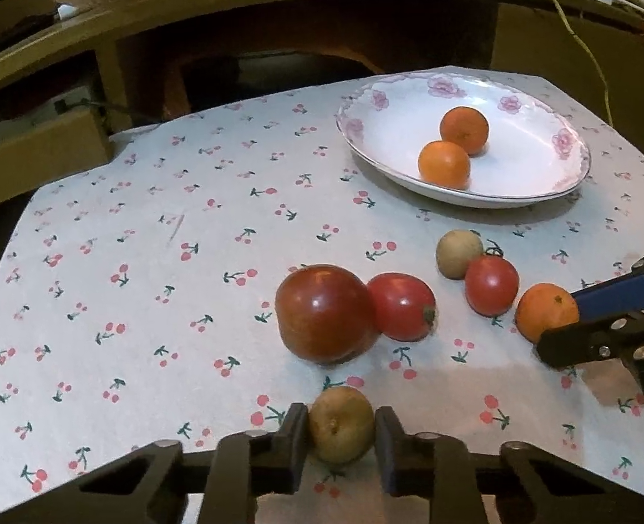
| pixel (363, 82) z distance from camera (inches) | 15.2 |
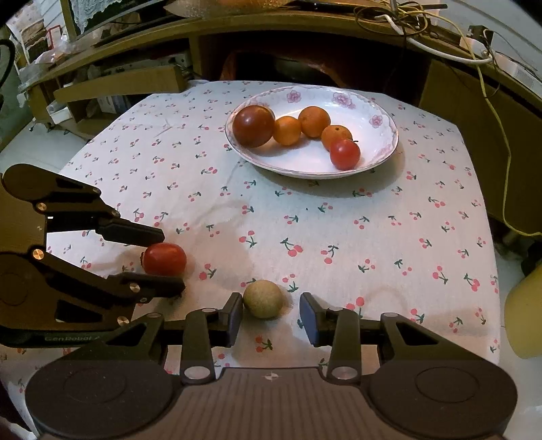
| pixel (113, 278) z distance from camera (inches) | 4.6 |
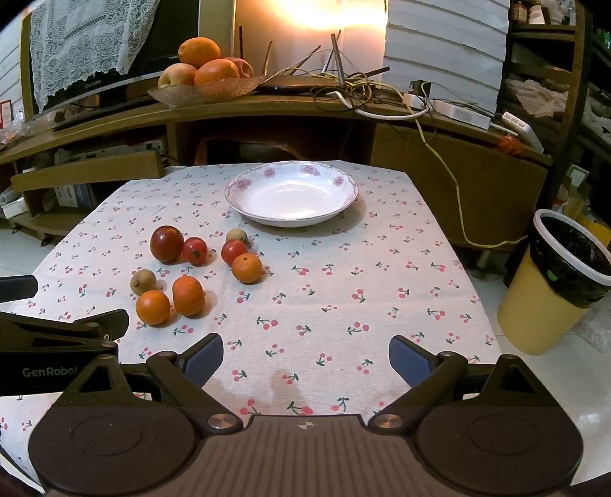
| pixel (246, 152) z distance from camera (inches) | 23.2 |
